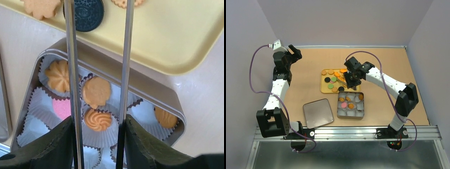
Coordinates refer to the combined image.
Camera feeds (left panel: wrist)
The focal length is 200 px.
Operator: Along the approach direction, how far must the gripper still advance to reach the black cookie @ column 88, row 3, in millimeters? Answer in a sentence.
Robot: The approach depth from the fingertips to the black cookie @ column 88, row 3 is about 133 mm.
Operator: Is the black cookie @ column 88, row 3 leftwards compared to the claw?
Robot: yes
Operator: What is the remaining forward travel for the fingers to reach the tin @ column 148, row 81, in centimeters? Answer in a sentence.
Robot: Counting only the direction the gripper points, the tin @ column 148, row 81 is ahead of the jaw tips by 9.2 cm.
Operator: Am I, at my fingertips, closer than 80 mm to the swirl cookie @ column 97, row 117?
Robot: no
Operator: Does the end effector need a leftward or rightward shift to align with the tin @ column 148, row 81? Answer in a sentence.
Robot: In this image, the tin @ column 148, row 81 sits on the gripper's right.
